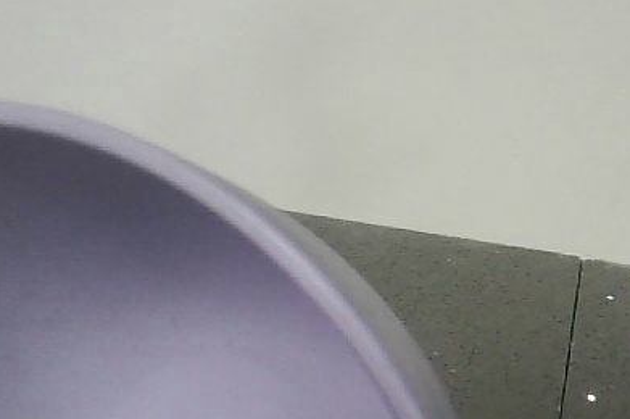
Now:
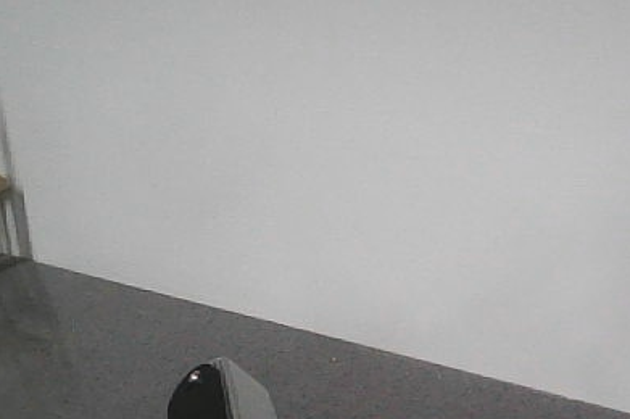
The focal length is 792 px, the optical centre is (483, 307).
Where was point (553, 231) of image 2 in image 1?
[206, 19]
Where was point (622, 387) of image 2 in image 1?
[310, 190]
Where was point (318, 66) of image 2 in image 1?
out of view
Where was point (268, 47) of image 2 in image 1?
out of view
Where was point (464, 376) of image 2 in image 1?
hidden
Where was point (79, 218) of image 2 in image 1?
out of view
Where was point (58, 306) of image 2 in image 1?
out of view
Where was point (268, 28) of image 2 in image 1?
out of view
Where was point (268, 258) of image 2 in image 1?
out of view
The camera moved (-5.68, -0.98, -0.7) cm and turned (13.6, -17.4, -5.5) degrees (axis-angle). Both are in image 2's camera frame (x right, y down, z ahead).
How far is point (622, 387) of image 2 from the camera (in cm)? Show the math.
In image 1: (310, 190)
Lens distortion: small
Corrected for the turn = (310, 190) rotated by (-13.6, 17.4, 5.5) degrees = (557, 376)
Shift in x = 557 − 622 = -65 px
Pixels from centre = 557 − 483 = 74 px
Depth = (focal length × move right − pixels from centre × move ahead) ÷ shift = (792 × (-5.68) − 74 × (-0.7)) ÷ (-65) = (-4498.56 − (-51.8)) ÷ (-65) = -4446.76 ÷ (-65) = 68.4 cm
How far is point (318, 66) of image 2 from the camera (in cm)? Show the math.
In image 1: out of view, so can't triangulate
Depth by eye ≈ 69.4 cm
